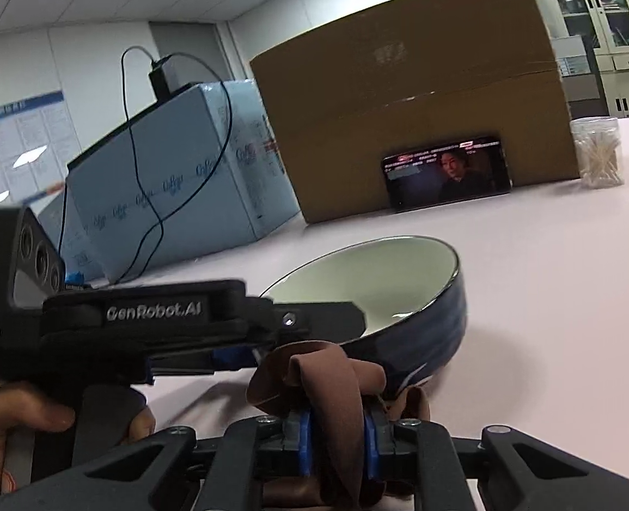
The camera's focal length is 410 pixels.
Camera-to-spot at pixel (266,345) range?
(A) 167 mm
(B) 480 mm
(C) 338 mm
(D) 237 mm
A
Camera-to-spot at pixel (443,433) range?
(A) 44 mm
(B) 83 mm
B
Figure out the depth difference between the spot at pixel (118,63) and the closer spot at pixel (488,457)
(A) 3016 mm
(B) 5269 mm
A
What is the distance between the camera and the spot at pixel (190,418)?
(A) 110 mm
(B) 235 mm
B
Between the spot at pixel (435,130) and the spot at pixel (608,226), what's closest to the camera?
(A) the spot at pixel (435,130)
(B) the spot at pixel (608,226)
B
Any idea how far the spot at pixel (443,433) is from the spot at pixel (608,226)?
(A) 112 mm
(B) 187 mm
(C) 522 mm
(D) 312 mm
D
